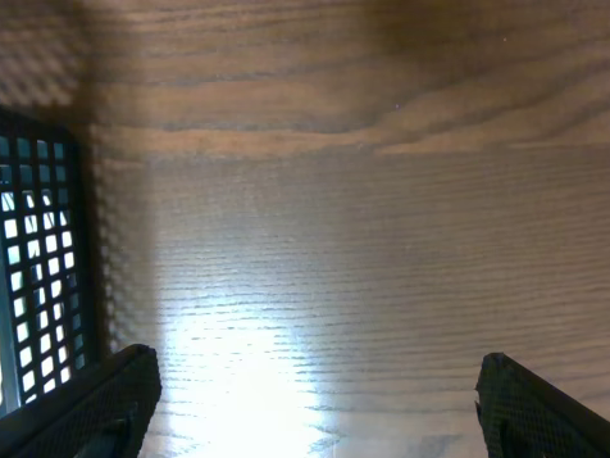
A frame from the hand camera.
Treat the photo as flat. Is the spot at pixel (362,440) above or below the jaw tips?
In the photo, the spot at pixel (362,440) is below the jaw tips.
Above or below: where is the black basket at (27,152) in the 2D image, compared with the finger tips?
The black basket at (27,152) appears above the finger tips in the 2D image.
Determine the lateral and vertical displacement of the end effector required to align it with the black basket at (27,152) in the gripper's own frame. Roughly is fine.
The sideways and vertical offset from the gripper's axis to the black basket at (27,152) is 138 mm left and 23 mm up.
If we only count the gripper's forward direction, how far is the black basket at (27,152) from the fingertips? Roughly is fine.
Along where the gripper points, the separation between its tips and the black basket at (27,152) is 121 mm.
